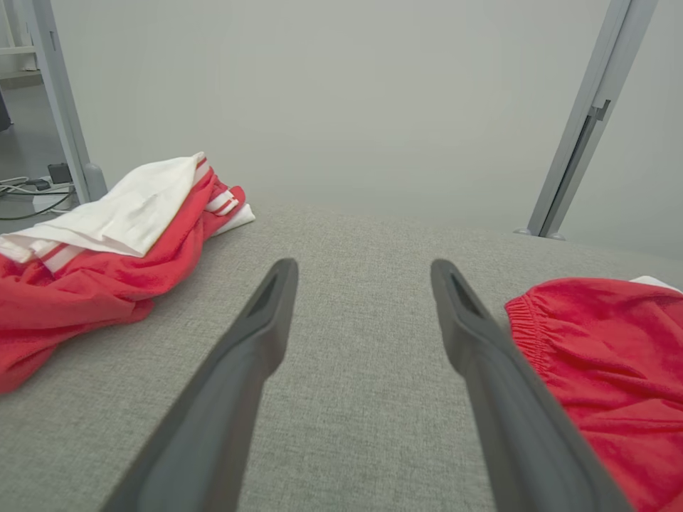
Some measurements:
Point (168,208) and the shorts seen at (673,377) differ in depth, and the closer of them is the shorts seen at (673,377).
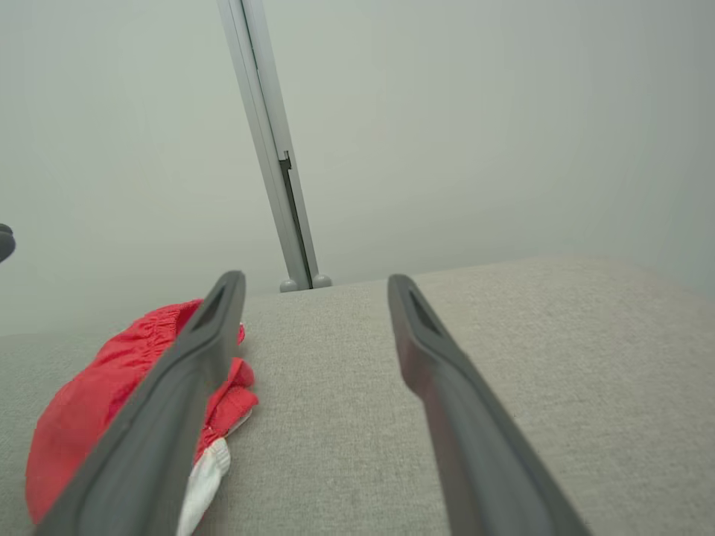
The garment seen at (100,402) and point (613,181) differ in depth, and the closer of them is the garment seen at (100,402).
